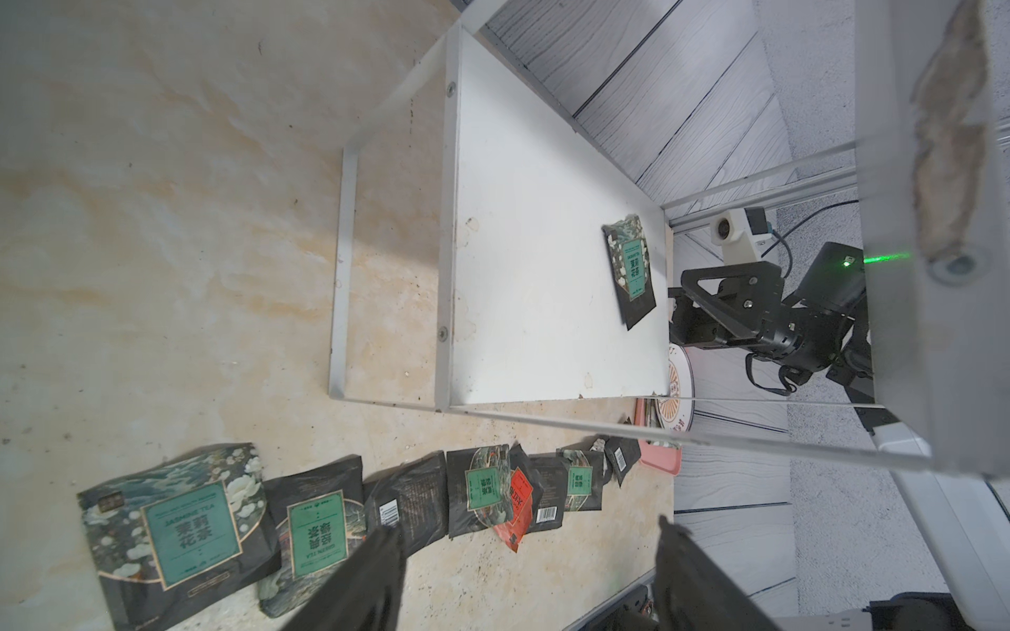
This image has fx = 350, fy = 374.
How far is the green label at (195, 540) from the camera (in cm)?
22.0
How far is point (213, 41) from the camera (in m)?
0.245
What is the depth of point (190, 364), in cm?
22.6
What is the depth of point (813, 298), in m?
0.350
